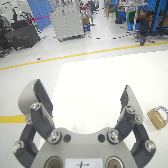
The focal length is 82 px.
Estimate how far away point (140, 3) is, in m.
2.050
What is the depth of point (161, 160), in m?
0.152
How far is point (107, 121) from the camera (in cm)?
22.8
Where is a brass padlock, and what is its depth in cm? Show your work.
Position in the image: (157, 117)
Opposite edges: (155, 108), (166, 126)
Apparent size = √((166 - 155)² + (126 - 108)²) = 21 px
True size ≈ 4.8 cm
Distance from the camera = focal length · true size / apparent size = 82 · 4.8 / 21 = 18.7 cm
